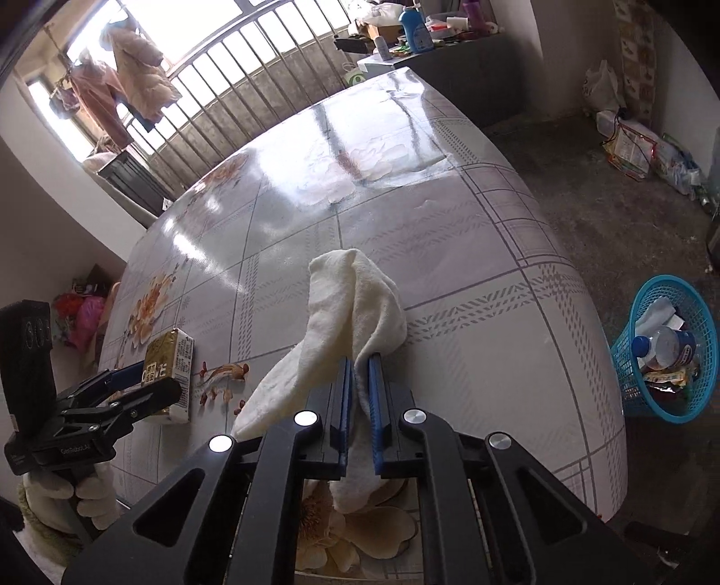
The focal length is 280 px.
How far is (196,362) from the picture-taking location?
0.199 meters

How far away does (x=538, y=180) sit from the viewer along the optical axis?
71.2cm

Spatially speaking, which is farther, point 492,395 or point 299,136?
point 299,136

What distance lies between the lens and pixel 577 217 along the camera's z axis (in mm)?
597

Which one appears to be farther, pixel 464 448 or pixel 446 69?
pixel 446 69

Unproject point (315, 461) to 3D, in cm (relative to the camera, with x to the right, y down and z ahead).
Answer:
(-1.1, 4.1, 6.0)

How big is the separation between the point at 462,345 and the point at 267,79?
7.973 feet

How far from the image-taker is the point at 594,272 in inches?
20.09

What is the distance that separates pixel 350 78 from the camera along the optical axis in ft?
5.545

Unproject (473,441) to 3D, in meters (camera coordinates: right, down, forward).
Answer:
(0.034, 0.042, 0.068)

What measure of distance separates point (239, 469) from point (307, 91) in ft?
8.141

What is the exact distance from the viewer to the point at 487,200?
0.523ft

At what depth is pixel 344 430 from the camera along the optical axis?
0.073m

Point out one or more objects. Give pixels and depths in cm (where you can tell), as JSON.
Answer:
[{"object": "white cloth", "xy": [346, 310], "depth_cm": 13.5}, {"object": "blue mesh trash basket", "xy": [665, 355]}]

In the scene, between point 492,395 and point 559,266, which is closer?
point 492,395

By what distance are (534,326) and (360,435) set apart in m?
0.095

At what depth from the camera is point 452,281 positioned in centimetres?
14.3

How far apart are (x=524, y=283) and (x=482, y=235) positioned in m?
0.040
